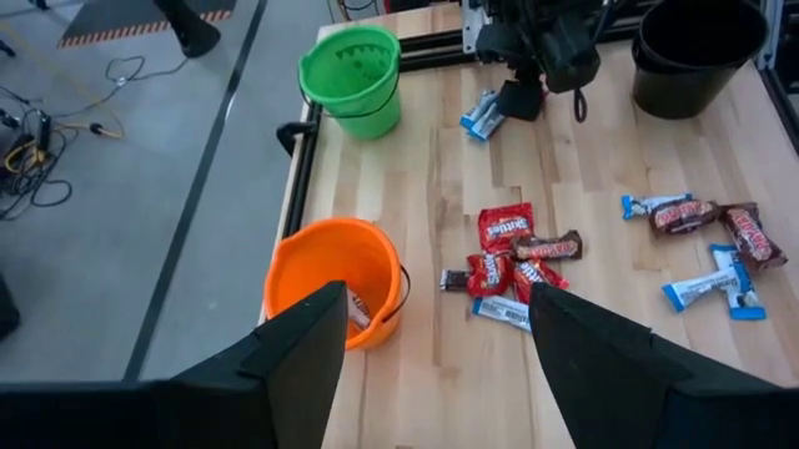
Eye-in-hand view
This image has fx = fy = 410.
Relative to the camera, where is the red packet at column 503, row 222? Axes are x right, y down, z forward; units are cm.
(14.7, -0.8, 59.0)

